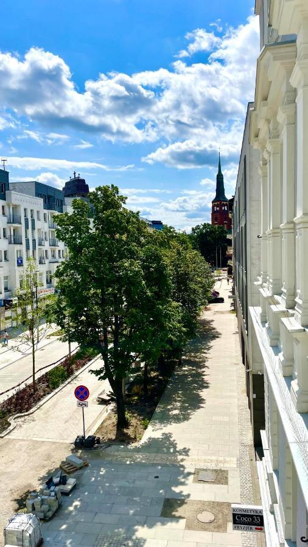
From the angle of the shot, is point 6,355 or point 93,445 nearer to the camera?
point 93,445

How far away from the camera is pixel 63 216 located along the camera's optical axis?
1677 centimetres

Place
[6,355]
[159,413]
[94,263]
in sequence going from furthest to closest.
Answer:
[6,355], [159,413], [94,263]

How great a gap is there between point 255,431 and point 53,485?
298 inches

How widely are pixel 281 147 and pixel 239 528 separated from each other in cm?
759

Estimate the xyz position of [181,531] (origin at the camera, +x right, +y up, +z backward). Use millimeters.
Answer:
(745, -6947, -11359)

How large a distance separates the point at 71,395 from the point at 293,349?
1844 centimetres

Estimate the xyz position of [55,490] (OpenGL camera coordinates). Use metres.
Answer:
(-2.96, -6.54, -12.73)

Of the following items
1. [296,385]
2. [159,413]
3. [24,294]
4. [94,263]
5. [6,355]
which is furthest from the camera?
[6,355]

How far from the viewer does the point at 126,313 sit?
17.1 meters

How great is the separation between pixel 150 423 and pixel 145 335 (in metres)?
4.62

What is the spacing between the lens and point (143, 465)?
1495 centimetres

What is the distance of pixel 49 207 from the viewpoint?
52531 mm

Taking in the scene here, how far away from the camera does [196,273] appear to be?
99.3 ft

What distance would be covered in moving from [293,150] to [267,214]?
10.6ft

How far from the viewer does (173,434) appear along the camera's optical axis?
1742 cm

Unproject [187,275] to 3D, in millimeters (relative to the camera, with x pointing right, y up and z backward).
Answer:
(2236, -141, -27969)

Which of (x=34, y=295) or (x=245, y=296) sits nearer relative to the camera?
(x=245, y=296)

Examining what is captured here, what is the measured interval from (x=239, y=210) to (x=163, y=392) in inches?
523

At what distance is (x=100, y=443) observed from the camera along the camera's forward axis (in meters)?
17.0

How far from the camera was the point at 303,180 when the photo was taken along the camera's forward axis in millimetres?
5156

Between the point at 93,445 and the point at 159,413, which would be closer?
the point at 93,445

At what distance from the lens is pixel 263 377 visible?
1605 cm
